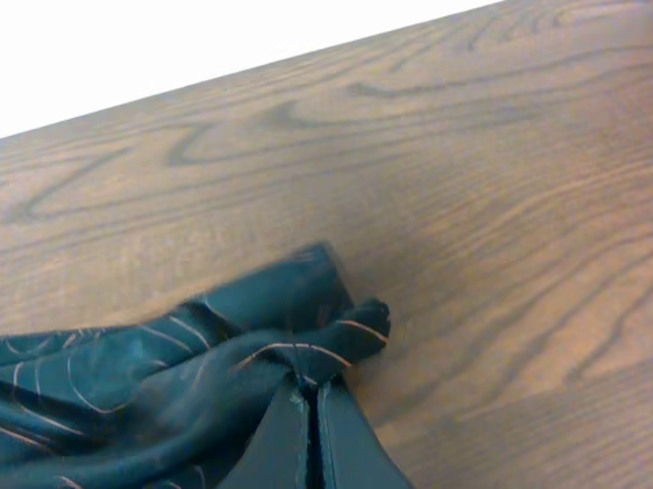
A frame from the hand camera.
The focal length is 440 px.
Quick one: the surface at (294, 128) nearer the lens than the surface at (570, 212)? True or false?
False
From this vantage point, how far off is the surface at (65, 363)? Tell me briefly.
Around 26.9 cm.
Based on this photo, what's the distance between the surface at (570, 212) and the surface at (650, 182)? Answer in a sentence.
It comes to 6.4 cm.
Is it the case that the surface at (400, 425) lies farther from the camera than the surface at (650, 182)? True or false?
False
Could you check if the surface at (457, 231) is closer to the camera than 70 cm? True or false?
True
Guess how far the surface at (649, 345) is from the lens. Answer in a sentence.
That's 25.6 cm.
